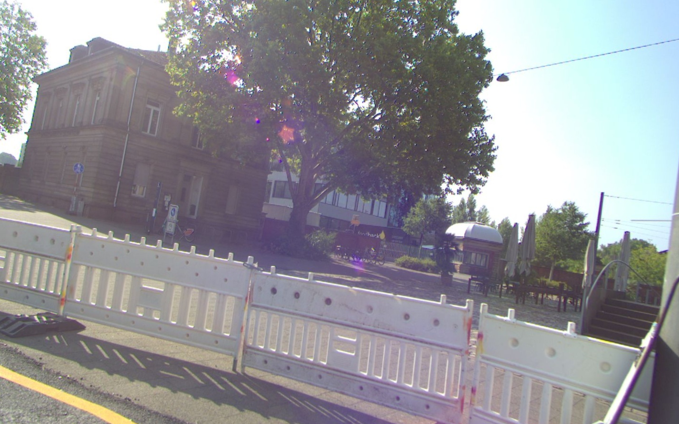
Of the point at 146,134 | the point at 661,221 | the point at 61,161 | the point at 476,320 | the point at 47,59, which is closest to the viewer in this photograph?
the point at 661,221

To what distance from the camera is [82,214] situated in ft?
87.4

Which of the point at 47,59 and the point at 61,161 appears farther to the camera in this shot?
the point at 47,59

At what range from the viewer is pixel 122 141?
27.3 meters

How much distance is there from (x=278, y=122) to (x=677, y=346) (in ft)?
69.7

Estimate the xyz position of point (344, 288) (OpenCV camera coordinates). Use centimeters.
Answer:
(13, 217, 1382)

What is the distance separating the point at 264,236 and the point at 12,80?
27056mm

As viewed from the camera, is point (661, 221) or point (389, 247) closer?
point (661, 221)

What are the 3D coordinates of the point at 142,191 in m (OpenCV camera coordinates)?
(-12.64, -1.27, 29.19)

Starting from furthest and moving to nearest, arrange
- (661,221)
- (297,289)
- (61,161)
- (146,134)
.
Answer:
(61,161), (146,134), (297,289), (661,221)

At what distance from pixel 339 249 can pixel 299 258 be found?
24.1 ft

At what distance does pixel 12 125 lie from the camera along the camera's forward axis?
40.7 metres

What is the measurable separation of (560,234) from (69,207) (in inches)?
1549

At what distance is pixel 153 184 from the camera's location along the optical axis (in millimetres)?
29082

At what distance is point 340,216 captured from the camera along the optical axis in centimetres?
6500

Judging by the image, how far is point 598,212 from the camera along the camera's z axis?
44.7 m

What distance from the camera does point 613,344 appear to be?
9820mm

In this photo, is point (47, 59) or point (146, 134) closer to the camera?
point (146, 134)

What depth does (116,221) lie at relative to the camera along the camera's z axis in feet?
88.2

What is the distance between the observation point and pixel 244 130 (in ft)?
73.6

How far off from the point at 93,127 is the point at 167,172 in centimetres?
508

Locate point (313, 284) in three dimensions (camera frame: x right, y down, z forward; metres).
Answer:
(-0.79, 2.02, 13.67)

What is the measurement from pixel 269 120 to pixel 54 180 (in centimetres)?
1876
